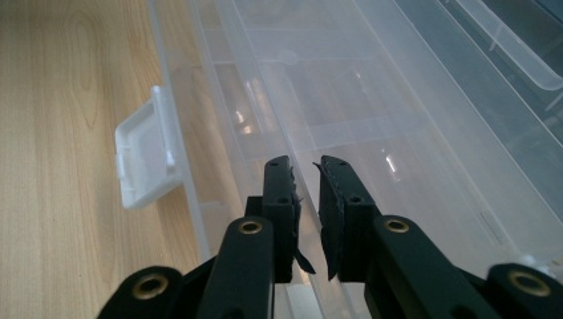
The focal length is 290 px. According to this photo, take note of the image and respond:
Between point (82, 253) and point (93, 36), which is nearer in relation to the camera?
point (82, 253)

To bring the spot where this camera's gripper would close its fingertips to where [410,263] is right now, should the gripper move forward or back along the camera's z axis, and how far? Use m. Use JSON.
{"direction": "back", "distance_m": 0.056}

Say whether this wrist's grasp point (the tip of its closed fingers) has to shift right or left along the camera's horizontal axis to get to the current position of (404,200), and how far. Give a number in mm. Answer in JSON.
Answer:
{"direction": "right", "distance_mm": 89}

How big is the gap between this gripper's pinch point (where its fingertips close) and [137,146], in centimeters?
14.7

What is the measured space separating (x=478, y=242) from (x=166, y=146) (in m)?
0.233

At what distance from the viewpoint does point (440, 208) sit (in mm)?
227

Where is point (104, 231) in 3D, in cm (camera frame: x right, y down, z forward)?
(-13.9, 5.7, 22.6)

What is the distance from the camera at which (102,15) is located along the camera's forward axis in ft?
1.132

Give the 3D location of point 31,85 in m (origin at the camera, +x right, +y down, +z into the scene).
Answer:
(-0.238, -0.070, 0.273)

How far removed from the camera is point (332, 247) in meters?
0.083

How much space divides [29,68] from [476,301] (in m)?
0.381

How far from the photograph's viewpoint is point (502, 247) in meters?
0.216

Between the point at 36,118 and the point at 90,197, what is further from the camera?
the point at 36,118

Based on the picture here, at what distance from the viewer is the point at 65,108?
27.1cm

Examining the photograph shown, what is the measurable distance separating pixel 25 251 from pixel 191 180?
5.91 inches

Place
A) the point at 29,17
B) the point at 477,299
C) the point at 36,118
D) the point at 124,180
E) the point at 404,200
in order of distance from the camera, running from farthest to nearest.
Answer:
the point at 29,17, the point at 36,118, the point at 404,200, the point at 124,180, the point at 477,299

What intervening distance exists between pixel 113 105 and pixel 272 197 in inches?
10.63

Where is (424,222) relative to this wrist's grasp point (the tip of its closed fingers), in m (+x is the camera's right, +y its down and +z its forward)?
(0.102, 0.042, 0.110)

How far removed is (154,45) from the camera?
0.342m

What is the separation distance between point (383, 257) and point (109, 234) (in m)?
0.230

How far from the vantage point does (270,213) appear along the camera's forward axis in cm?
7.7

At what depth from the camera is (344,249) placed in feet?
0.253

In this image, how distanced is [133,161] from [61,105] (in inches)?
5.23

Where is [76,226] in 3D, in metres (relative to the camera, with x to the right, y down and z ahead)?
(-0.159, 0.052, 0.222)

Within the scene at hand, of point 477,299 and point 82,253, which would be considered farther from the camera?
point 82,253

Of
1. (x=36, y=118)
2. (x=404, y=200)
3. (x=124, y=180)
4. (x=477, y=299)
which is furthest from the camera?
(x=36, y=118)

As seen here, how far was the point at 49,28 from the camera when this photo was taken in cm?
31.4
